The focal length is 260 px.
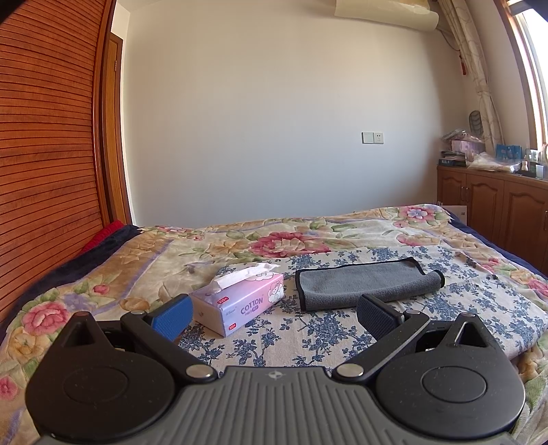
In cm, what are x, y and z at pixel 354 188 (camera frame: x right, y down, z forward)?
(53.0, -33.3, 166.1)

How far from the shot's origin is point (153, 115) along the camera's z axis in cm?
150.7

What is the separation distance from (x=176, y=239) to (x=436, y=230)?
93.7 centimetres

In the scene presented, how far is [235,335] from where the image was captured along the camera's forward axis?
351 mm

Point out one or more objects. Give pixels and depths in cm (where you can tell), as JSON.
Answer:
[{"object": "grey towel", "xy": [362, 282], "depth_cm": 46.1}, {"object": "wooden wardrobe", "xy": [45, 136]}, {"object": "pink tissue box", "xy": [239, 303], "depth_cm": 35.9}, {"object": "floral blanket", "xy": [281, 239], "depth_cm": 85.0}]

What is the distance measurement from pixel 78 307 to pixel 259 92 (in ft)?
5.170

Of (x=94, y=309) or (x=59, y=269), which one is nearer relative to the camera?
(x=94, y=309)

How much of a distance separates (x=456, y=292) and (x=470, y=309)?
62mm

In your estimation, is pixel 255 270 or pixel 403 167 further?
pixel 403 167

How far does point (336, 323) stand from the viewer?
0.360 metres

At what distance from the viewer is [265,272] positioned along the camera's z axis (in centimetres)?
43.3

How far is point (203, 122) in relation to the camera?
1.535 m

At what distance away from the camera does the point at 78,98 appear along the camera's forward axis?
566mm

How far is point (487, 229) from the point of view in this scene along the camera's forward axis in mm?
1105

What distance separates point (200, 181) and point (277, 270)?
127.3 centimetres

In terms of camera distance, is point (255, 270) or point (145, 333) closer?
point (145, 333)

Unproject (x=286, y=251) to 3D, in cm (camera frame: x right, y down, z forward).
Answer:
(3.0, 4.1, 75.3)

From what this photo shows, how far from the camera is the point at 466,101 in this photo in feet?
4.598
